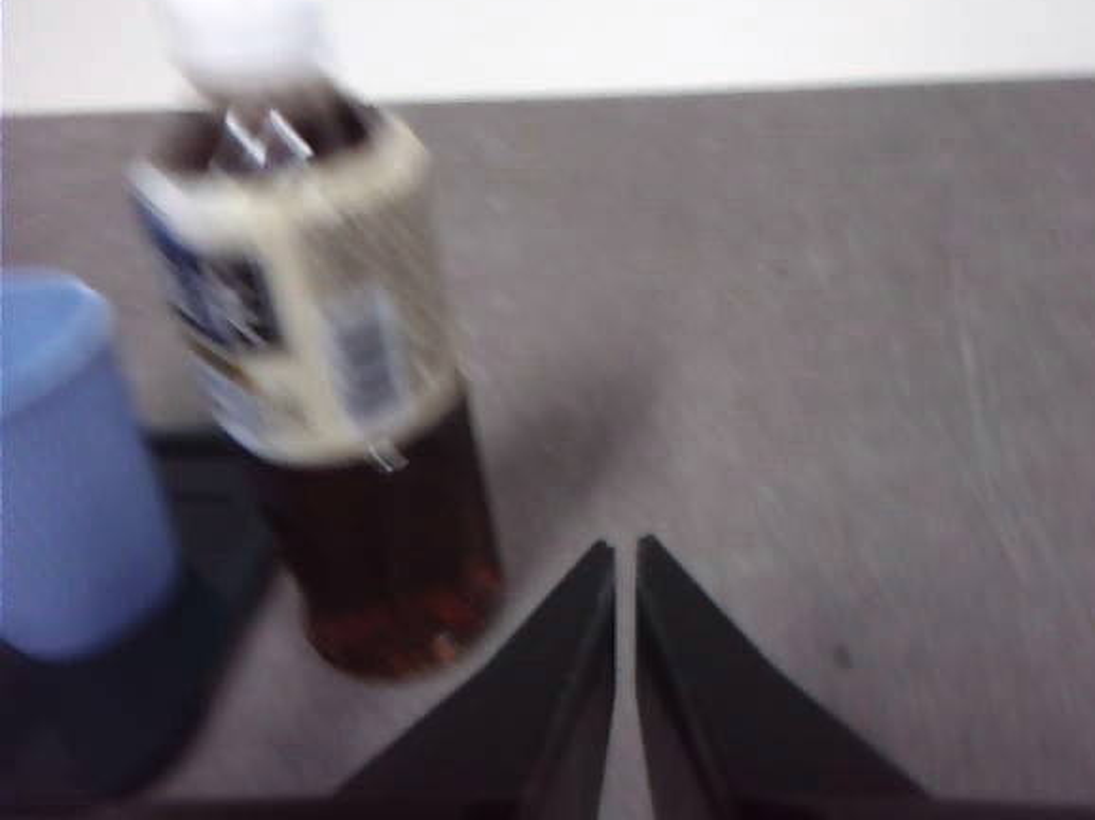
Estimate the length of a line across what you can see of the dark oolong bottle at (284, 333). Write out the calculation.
Physical size ~ 6.2 cm
Endpoints: (195, 368), (441, 274)
Apparent size = sqrt((441 - 195)**2 + (368 - 274)**2) = 263 px
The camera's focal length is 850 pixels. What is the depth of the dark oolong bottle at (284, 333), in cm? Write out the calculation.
Depth = focal length * physical size / apparent size = 850 * 6.2 / 263 = 20.0 cm
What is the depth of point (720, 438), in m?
0.355
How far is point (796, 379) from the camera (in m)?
0.385
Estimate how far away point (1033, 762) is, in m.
0.241
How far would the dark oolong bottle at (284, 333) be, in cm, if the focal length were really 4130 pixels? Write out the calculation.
Depth = focal length * physical size / apparent size = 4130 * 6.2 / 263 = 97.4 cm
